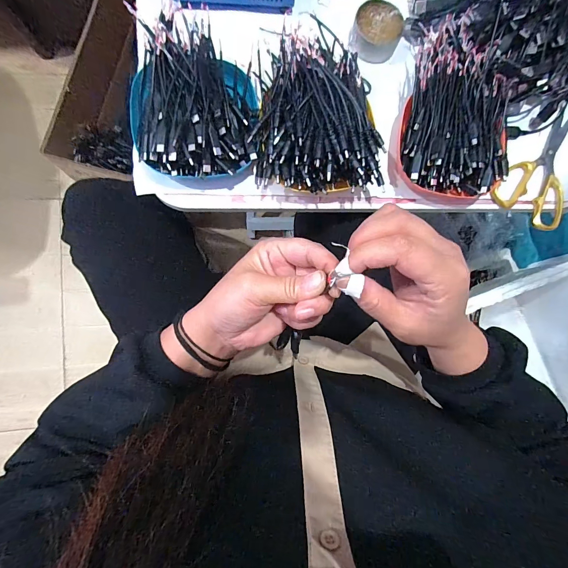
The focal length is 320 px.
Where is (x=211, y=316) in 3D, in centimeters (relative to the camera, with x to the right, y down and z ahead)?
(-5.7, 2.7, 25.6)

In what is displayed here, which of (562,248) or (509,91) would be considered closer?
(509,91)

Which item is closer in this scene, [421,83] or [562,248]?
[421,83]

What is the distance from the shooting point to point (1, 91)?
0.880m

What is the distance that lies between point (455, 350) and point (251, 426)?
0.681 ft

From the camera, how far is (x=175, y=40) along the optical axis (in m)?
0.344

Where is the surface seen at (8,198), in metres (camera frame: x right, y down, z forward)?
(-0.782, -0.240, 0.963)

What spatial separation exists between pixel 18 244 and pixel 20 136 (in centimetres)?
30.5

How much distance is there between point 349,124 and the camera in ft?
1.138

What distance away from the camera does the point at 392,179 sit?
412 mm

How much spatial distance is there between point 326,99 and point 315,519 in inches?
14.86

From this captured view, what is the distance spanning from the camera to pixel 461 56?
36.6cm

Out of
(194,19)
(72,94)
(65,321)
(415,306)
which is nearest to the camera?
(415,306)

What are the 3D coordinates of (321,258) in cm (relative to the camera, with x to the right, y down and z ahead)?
(2.8, -1.8, 22.7)

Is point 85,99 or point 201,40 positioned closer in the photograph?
point 201,40

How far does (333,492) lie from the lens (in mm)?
203

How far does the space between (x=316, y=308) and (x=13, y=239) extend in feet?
3.714

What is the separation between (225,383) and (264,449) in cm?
7.6

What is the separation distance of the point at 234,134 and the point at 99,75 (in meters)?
0.540

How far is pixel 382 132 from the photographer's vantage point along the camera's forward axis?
0.416m

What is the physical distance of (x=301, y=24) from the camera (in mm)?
374

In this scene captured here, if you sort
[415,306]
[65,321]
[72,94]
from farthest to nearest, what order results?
[65,321]
[72,94]
[415,306]

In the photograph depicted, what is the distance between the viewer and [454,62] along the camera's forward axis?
36.4 cm
